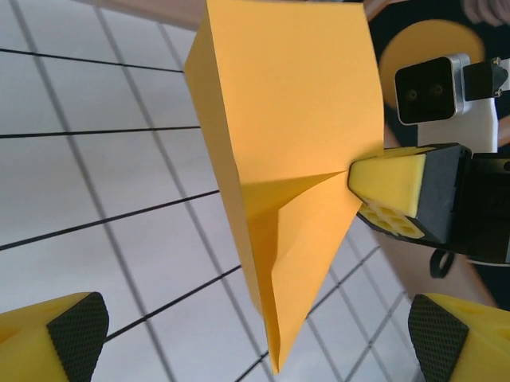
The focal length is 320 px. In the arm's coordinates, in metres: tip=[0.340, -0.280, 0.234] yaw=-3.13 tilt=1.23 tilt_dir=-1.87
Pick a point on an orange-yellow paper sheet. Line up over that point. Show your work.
Orange-yellow paper sheet: at (282, 76)
Spot straight below the gripper: (58, 379)
Offset right in the picture ≈ 0.006 m
Offset up in the picture ≈ 0.113 m
Picture right, in the arm's axes = (cos(yaw), sin(yaw)) = (cos(-3.13), sin(-3.13)) = (-1.000, -0.012)
Picture up, in the arm's axes = (-sin(yaw), cos(yaw)) = (0.012, -1.000)
Move = offset right × picture right + offset up × picture up = 0.006 × (-1.000, -0.012) + 0.113 × (0.012, -1.000) = (-0.005, -0.113) m
New position = tip + move = (0.340, -0.280) + (-0.005, -0.113) = (0.335, -0.393) m
Distance to move = √((-0.005)² + (-0.113)²) = 0.113 m
Lined up before the move (within 0.02 m)? 0.113 ≥ 0.02, so no
